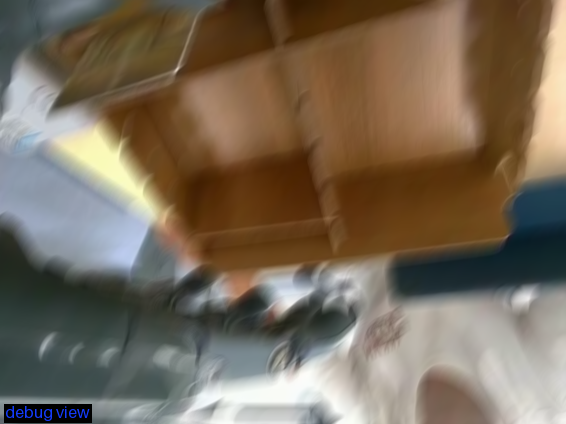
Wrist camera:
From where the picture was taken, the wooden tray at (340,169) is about 26.9 centimeters away.
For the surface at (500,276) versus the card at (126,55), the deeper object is the surface at (500,276).
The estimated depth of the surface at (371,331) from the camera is 84.8 centimeters.
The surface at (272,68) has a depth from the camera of 21.7 centimeters.
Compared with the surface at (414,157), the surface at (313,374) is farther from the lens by 53.3 centimeters.
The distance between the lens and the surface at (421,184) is 25.6 centimeters.
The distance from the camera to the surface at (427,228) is 24.3 centimeters.
